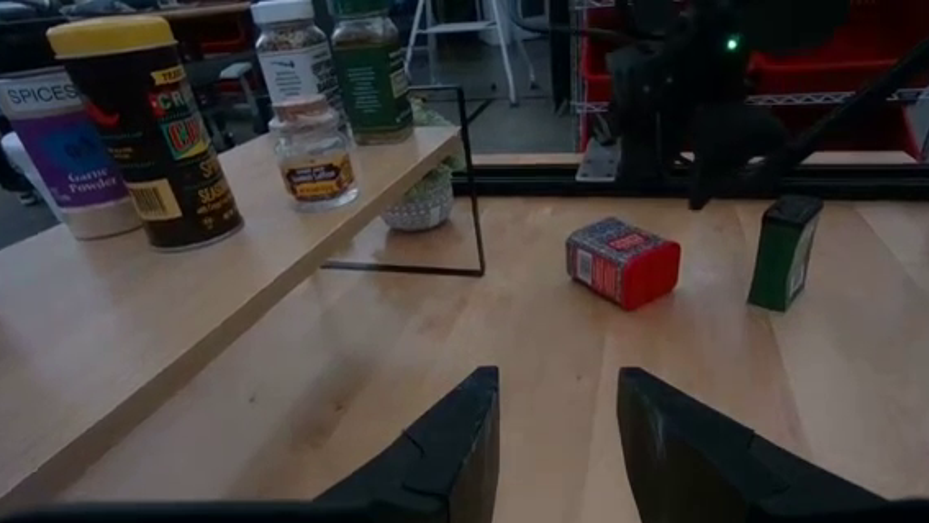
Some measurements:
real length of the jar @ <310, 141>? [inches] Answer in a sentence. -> From one end to the other, the jar @ <310, 141> is roughly 2.4 in.
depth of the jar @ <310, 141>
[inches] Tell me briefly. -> The camera depth at the jar @ <310, 141> is 11.8 in.
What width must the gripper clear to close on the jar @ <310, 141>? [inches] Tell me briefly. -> The width across the jar @ <310, 141> works out to 1.6 in.
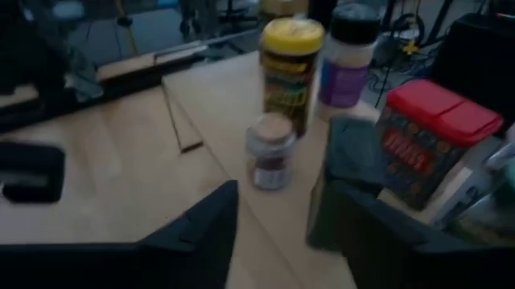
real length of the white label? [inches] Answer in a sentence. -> From one end to the other, the white label is roughly 1.1 in.
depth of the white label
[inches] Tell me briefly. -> The camera depth at the white label is 8.3 in.
